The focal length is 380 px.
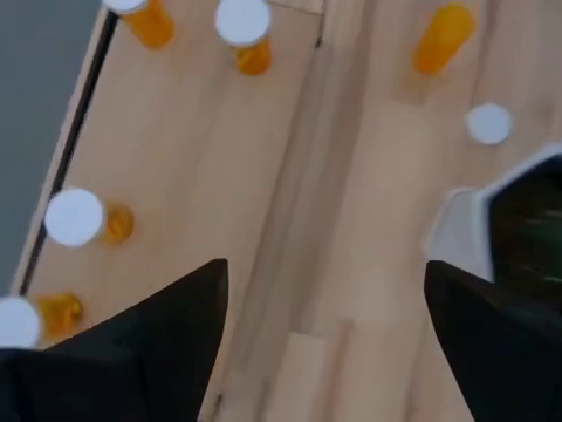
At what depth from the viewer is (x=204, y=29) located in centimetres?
37.5

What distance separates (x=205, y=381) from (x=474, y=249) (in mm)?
234

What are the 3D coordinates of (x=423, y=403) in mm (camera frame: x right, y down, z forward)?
(145, 197, 376)

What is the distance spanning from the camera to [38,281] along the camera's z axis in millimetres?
355

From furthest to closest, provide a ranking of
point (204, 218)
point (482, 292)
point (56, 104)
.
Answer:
point (56, 104), point (204, 218), point (482, 292)

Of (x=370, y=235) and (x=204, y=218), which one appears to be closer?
(x=204, y=218)

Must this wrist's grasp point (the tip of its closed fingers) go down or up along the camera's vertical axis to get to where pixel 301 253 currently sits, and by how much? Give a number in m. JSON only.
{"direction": "down", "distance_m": 0.024}

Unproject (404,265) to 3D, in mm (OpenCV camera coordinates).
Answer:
(129, 57, 390)

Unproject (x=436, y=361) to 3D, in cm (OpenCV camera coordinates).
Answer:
(16.0, 15.5, 37.9)

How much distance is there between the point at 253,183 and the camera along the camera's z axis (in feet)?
1.177

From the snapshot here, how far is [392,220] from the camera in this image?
0.394 metres

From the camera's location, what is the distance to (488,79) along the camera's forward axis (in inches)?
15.95

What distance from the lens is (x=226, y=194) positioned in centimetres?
35.8

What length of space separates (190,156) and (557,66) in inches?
16.16

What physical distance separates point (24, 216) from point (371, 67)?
1.248 m

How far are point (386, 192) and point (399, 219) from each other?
31 millimetres

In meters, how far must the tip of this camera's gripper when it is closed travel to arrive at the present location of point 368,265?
0.295

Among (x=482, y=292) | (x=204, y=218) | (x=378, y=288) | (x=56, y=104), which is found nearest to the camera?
(x=482, y=292)

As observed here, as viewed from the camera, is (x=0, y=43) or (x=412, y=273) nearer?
(x=412, y=273)

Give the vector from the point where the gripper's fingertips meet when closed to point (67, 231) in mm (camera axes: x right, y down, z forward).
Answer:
(-177, -5, 184)

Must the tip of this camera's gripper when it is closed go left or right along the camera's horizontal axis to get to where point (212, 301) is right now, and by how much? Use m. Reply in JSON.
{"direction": "left", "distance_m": 0.032}

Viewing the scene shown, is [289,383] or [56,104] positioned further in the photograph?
[56,104]

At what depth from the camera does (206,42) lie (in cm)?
37.3

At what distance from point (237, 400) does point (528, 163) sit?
1.110ft

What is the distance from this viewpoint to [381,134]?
1.323ft

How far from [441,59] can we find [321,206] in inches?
7.74

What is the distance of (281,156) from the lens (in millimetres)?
361
